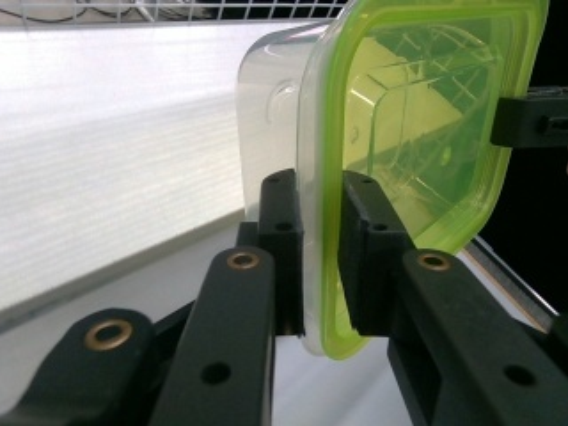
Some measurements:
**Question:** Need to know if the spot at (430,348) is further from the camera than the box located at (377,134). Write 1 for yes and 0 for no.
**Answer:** 0

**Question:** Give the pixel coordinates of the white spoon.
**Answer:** I don't see a white spoon.

